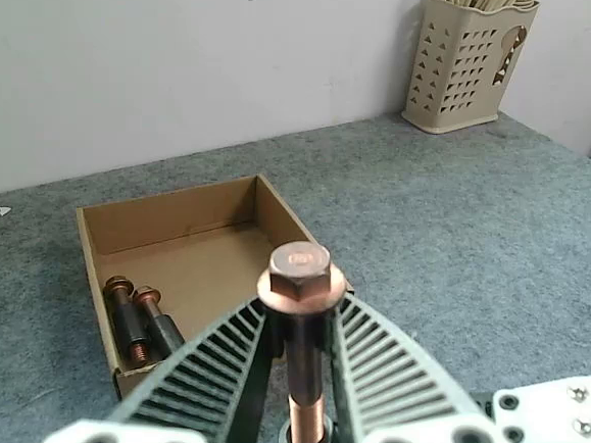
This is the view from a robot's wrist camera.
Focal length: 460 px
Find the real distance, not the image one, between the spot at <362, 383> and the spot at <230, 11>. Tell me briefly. Somewhere around 18.2 inches.
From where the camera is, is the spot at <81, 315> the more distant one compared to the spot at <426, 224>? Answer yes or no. no
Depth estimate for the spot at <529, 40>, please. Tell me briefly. Depth: 31.1 inches.
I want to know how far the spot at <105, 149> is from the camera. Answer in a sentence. It's roughly 18.7 inches from the lens.
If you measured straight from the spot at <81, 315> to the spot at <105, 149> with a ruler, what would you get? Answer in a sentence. That's roughly 8.0 inches.
